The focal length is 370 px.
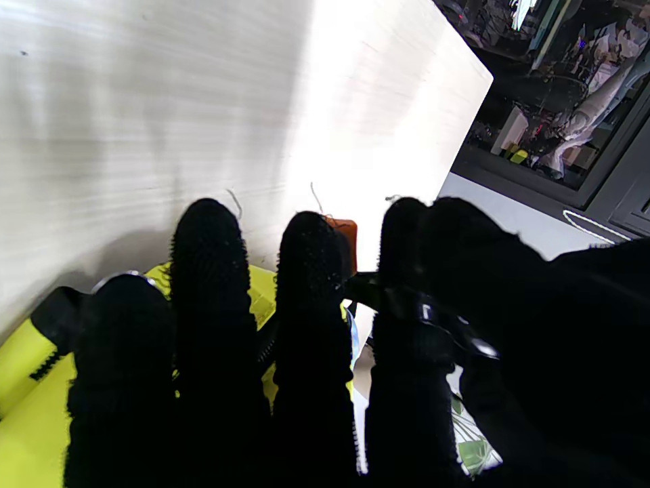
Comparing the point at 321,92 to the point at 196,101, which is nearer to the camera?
the point at 196,101

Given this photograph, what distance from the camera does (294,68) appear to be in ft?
0.608

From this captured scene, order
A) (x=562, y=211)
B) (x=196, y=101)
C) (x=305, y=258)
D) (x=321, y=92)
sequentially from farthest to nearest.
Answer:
(x=562, y=211)
(x=321, y=92)
(x=196, y=101)
(x=305, y=258)

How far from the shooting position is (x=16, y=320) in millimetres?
127

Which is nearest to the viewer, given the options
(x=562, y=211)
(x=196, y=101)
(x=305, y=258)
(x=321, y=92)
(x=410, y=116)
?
(x=305, y=258)

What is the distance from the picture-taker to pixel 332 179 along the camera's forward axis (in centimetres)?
28.0

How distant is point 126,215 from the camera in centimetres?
14.5

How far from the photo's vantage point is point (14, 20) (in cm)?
9.1

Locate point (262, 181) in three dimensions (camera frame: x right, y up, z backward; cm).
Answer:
(-3.5, 3.5, -20.8)

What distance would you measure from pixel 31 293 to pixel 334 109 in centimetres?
18.1

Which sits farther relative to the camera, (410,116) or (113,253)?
(410,116)

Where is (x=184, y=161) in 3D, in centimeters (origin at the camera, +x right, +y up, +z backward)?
(-5.8, 3.4, -15.6)

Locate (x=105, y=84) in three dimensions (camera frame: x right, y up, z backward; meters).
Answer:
(-0.067, 0.049, -0.116)

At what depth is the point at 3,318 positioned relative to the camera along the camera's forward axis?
0.404ft

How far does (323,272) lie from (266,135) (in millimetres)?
118

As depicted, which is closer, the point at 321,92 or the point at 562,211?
the point at 321,92

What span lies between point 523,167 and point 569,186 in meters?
0.115

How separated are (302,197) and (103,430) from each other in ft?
0.634

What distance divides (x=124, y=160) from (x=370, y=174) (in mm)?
240

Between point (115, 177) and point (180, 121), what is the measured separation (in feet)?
0.105

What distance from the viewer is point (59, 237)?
0.416ft

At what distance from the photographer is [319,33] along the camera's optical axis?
0.189 metres

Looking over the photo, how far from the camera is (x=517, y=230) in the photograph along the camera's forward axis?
93.2cm
